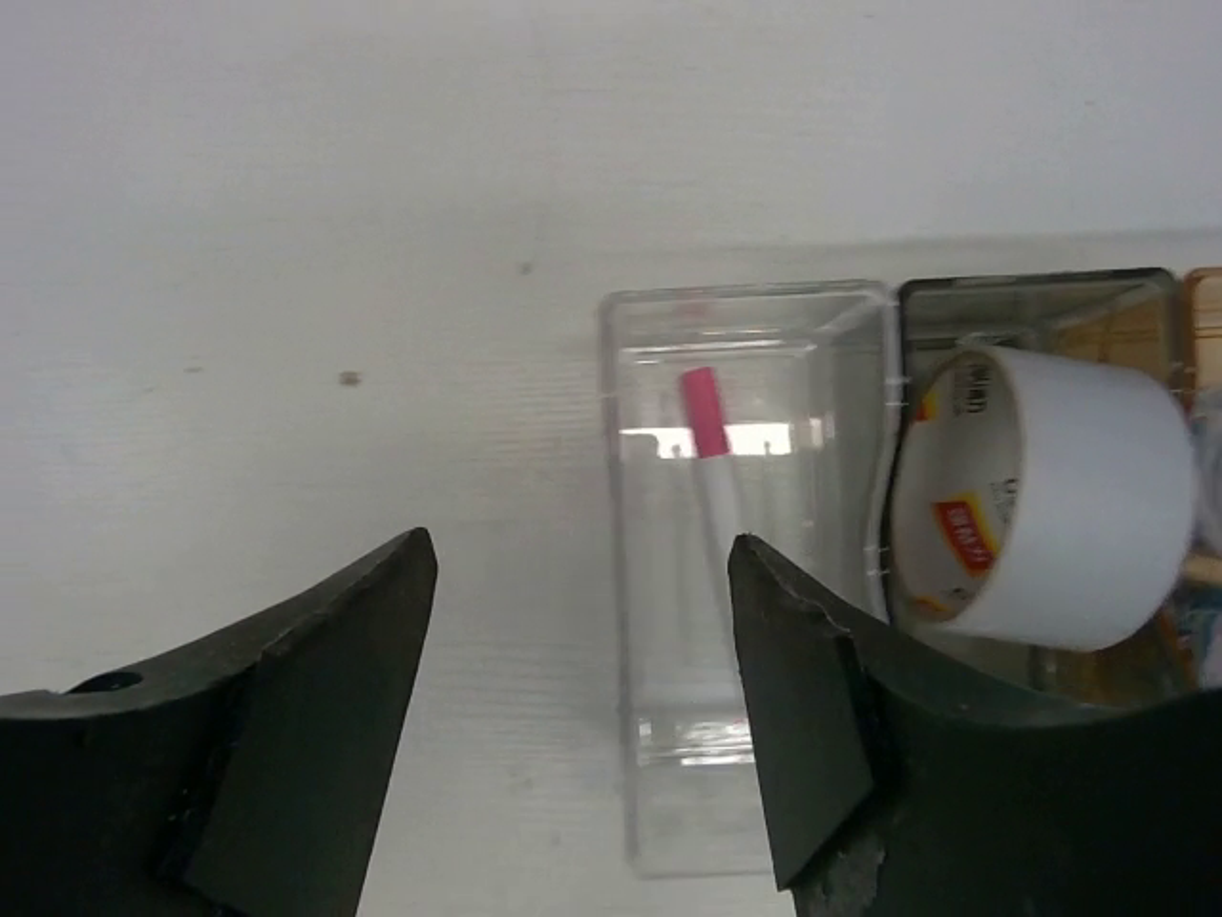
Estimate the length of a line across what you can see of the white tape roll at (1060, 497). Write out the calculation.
True size: about 7.9 cm
Opposite edges: (1023, 644), (1063, 356)
Apparent size = sqrt((1063 - 1023)^2 + (644 - 356)^2) = 291 px
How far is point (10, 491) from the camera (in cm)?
26.3
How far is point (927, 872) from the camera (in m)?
0.066
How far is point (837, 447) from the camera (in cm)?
26.6
